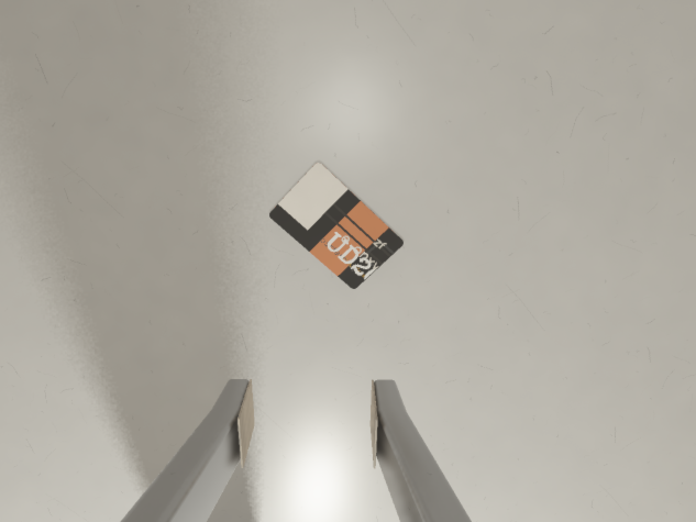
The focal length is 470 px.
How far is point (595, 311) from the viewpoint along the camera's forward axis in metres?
0.365

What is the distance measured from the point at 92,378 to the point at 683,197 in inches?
18.68

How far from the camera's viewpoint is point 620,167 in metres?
0.322

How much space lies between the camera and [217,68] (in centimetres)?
30.2

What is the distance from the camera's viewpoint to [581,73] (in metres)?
0.299

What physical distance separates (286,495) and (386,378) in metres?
0.162

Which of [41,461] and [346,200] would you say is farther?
[41,461]

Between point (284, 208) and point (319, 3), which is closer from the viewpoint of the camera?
point (319, 3)

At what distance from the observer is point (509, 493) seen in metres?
0.442

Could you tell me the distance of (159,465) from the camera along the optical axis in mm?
435

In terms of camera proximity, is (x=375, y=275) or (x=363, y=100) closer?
(x=363, y=100)

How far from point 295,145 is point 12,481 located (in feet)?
1.378

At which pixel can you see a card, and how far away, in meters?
(335, 226), 0.341 meters

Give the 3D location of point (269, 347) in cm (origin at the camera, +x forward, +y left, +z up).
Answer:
(38.3, 6.3, -7.0)

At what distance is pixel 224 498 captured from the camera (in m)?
0.450

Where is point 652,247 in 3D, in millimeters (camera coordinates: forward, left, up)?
(344, -221, 10)

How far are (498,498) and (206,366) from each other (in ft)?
0.973

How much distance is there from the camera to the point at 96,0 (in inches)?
11.33
